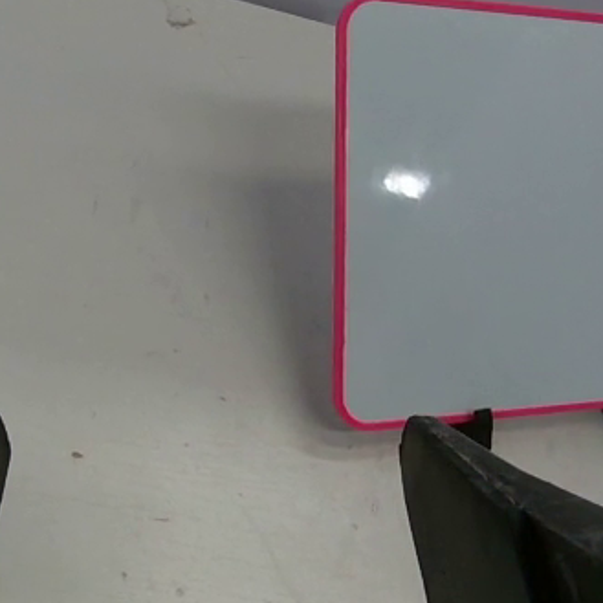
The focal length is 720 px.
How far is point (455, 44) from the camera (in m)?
0.463
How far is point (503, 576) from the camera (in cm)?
9.5
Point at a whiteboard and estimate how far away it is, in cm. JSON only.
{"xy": [543, 169], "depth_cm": 49.5}
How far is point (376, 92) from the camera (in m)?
0.452
